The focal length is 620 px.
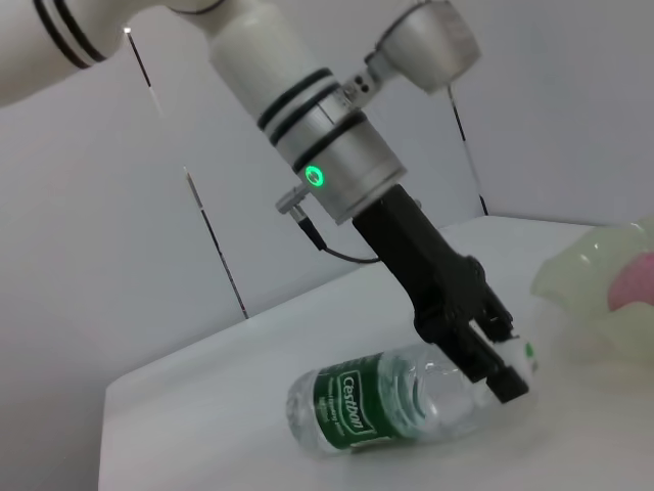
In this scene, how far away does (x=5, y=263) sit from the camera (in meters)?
0.78

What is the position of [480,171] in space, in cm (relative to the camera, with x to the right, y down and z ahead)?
(21.7, -11.2, 91.8)

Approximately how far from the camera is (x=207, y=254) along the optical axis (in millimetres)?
864

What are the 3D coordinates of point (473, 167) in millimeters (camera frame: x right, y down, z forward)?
(210, -120, 933)

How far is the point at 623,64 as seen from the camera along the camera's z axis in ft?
1.96

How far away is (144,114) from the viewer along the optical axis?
80.4 cm

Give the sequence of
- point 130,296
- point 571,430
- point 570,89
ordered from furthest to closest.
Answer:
point 130,296 > point 570,89 > point 571,430

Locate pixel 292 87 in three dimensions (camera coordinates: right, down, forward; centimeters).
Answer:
(-2.4, -9.2, 35.9)

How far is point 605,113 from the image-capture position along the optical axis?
0.65 meters

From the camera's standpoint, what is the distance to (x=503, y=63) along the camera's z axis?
767 millimetres

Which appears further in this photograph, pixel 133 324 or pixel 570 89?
pixel 133 324

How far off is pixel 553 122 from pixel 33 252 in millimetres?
658

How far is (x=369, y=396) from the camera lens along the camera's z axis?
0.42 m

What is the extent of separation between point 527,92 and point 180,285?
51.7 cm

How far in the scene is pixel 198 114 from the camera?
0.82 m

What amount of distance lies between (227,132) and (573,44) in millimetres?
439

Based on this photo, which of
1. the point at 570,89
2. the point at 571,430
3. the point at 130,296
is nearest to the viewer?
the point at 571,430

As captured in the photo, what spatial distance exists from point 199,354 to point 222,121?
0.31 metres

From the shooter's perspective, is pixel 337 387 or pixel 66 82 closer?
pixel 337 387

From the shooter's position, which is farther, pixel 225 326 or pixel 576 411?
pixel 225 326

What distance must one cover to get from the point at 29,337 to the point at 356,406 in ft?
1.82

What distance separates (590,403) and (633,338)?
0.06 m

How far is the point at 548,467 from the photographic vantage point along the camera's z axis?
0.37m
